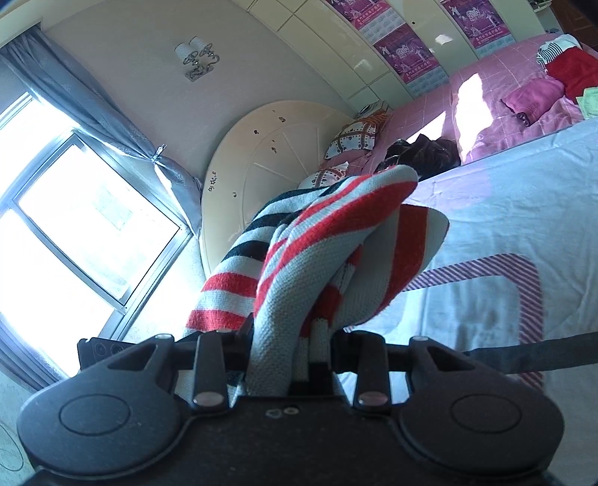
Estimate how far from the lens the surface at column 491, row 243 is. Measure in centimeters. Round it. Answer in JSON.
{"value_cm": 24}
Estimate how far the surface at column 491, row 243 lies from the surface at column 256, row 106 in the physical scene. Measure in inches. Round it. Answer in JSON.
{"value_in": 74}
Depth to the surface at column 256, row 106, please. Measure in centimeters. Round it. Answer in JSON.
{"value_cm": 175}
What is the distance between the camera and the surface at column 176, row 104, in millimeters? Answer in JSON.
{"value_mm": 1410}
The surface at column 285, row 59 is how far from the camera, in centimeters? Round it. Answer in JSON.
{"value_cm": 202}
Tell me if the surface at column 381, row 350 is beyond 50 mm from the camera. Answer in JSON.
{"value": true}
